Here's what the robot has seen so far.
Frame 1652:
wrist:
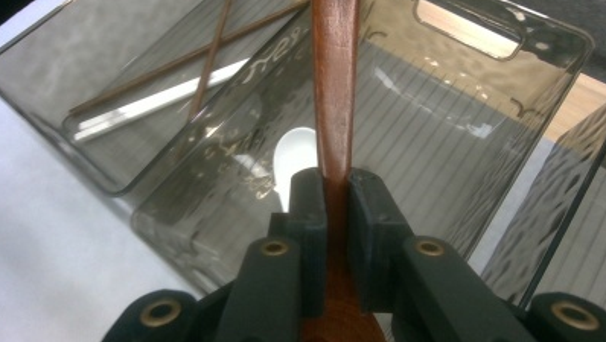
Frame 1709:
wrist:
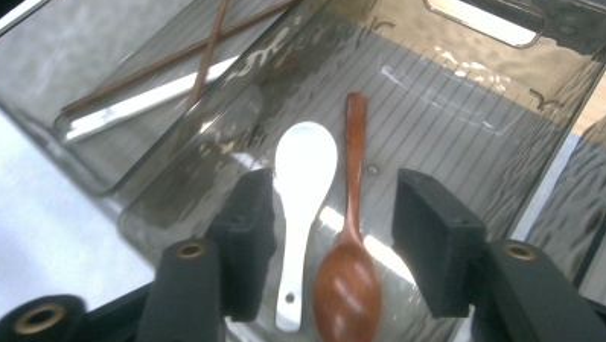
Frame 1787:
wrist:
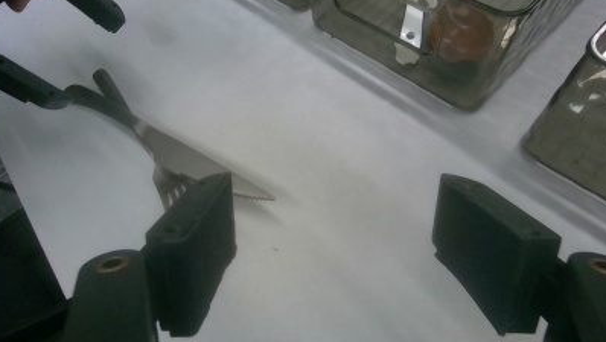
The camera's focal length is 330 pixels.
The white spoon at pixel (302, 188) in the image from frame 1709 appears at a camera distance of twenty-two centimetres.
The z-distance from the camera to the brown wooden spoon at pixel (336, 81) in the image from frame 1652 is eight centimetres.
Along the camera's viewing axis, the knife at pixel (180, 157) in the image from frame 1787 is twenty-two centimetres out.
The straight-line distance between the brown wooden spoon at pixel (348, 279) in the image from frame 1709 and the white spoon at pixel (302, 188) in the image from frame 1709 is seven centimetres.
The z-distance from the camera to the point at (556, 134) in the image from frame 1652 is twenty-seven centimetres.
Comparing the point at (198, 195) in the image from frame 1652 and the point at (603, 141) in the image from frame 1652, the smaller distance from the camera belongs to the point at (603, 141) in the image from frame 1652.
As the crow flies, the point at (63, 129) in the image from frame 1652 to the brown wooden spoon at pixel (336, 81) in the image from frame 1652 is twenty-nine centimetres.
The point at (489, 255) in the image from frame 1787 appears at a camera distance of eight centimetres.
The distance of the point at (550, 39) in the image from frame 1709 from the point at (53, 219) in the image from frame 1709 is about thirty-eight centimetres.
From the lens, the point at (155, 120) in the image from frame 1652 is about twenty-nine centimetres away.
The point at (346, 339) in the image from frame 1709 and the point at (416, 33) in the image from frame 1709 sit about twenty-four centimetres from each other.
